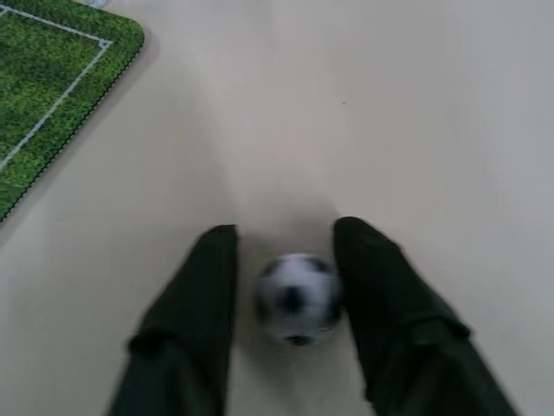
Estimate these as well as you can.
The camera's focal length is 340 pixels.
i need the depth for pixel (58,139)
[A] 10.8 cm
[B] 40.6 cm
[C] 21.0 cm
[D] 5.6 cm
A
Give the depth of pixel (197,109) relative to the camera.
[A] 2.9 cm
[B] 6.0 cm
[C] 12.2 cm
C
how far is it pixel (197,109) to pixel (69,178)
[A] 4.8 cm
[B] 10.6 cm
A
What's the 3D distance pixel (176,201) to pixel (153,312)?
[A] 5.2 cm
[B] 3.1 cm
A
